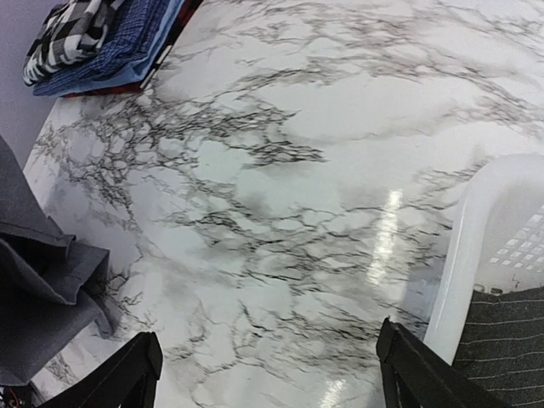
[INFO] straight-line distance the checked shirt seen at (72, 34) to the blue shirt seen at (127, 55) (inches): 3.3
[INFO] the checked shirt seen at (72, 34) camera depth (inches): 10.6
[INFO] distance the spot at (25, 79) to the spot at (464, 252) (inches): 24.0
